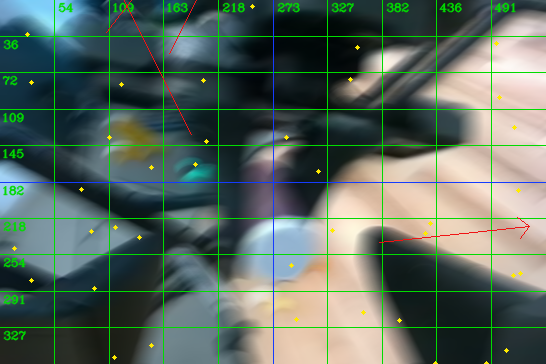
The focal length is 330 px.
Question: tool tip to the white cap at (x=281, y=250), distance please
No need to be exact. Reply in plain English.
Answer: 2 cm, roughly.

